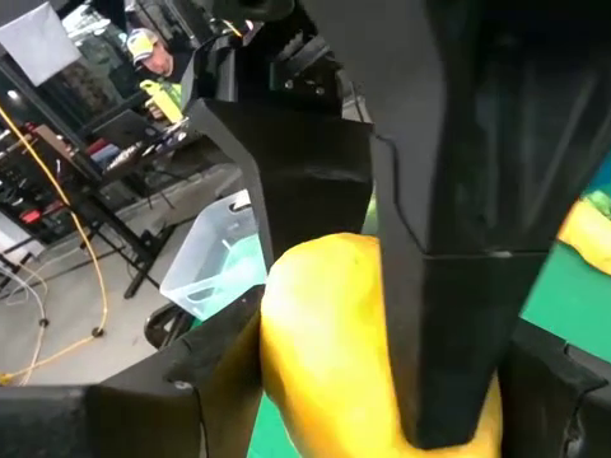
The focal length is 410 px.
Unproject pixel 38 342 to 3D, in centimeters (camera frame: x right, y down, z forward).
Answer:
(-188.2, 80.7, 299.6)

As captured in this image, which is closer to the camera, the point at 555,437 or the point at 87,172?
the point at 555,437

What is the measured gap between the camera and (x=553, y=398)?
0.061m

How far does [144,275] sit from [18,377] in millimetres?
1002

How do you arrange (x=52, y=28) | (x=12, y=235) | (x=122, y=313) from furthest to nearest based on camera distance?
(x=12, y=235)
(x=52, y=28)
(x=122, y=313)

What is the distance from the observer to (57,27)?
2.997 m

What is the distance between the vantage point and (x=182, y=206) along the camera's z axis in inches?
140.74

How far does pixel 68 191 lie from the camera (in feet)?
7.303

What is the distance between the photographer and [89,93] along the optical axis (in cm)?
348.4

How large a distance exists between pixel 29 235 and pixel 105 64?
86.22 inches

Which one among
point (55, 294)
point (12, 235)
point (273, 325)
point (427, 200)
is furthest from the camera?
point (12, 235)

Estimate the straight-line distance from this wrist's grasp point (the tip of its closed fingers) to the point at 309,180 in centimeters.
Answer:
3.9

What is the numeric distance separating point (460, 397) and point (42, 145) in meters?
2.479

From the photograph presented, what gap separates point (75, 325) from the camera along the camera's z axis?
2944 millimetres

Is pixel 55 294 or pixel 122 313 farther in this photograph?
pixel 55 294

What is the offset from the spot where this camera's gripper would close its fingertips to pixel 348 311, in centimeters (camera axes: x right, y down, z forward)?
(-0.8, -0.5, -3.3)

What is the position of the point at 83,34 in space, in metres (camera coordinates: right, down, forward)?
(-1.697, -1.488, 3.249)

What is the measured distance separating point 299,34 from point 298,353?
9.2 centimetres

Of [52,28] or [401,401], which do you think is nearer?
[401,401]

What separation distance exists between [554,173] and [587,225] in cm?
35.1

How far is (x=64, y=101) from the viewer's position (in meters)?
3.512

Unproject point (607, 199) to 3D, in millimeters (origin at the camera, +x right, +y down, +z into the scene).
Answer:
(276, -27, 359)

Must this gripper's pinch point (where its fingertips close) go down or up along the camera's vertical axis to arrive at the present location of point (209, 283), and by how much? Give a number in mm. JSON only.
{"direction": "down", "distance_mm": 47}

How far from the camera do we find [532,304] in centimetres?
34.8

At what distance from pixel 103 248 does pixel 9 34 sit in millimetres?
1756

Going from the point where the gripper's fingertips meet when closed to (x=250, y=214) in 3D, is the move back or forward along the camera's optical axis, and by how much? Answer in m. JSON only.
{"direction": "forward", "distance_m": 0.588}

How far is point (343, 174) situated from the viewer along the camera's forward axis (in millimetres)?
123
